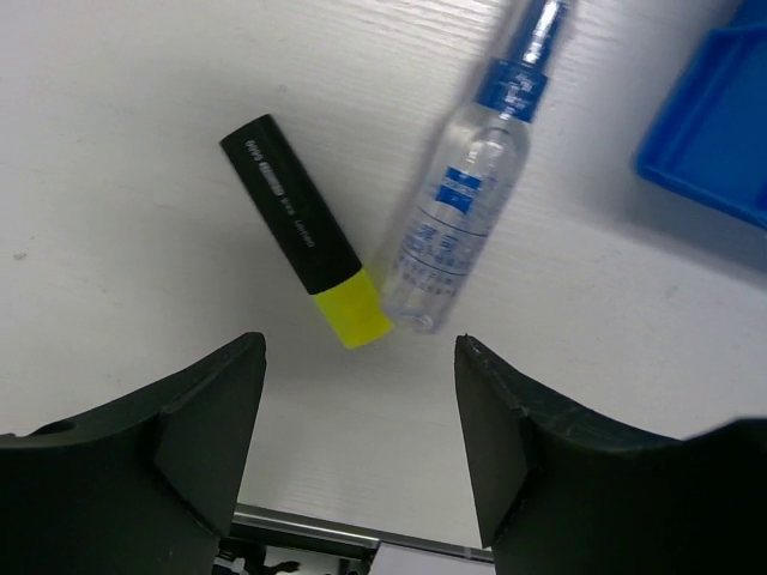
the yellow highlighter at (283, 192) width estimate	2.5 cm
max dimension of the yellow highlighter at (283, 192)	10.5 cm
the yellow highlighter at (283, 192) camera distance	18.7 cm
